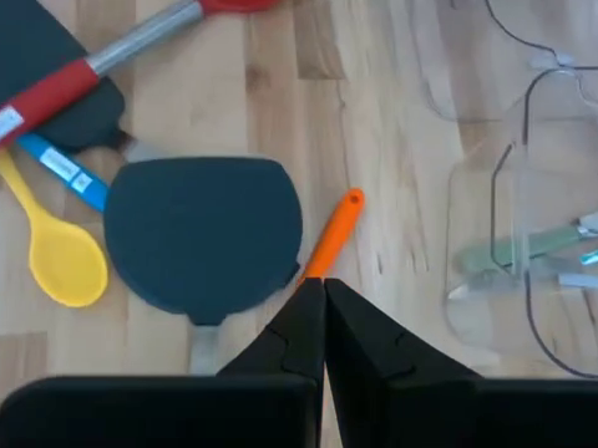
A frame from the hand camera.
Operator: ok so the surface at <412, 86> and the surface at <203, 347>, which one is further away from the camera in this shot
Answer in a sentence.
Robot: The surface at <412, 86> sits farther back.
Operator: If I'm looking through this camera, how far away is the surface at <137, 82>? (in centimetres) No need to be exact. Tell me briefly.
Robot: Looks like 31 centimeters.
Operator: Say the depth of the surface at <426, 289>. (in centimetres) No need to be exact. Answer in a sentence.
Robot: The depth is 30 centimeters.
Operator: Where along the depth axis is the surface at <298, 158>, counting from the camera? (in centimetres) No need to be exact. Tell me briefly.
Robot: About 31 centimeters from the camera.
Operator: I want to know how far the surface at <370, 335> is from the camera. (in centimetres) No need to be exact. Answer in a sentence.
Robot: Its depth is about 7 centimeters.
